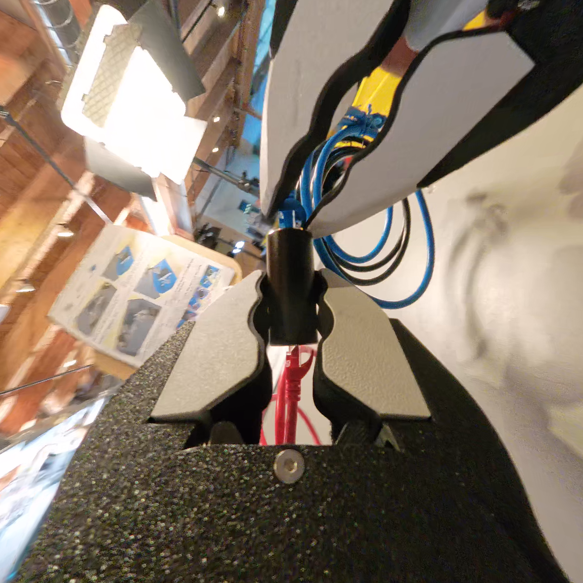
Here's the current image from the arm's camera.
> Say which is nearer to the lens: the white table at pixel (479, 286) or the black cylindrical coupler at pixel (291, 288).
The black cylindrical coupler.
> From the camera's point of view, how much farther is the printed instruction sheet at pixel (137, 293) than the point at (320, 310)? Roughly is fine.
48 centimetres.
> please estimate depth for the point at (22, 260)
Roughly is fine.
270 centimetres.
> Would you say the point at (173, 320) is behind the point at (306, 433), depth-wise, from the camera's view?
Yes.
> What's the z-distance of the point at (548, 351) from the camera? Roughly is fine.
13 centimetres.
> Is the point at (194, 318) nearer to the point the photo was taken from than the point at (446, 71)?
No.
